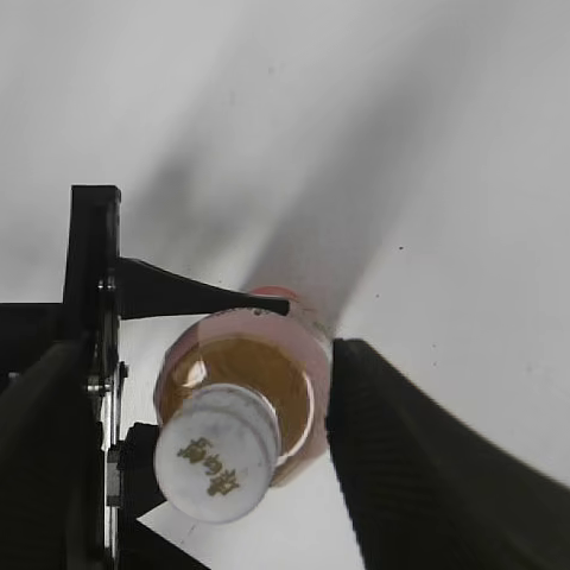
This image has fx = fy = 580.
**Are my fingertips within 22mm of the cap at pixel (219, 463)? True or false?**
false

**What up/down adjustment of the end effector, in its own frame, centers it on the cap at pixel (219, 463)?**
35mm down

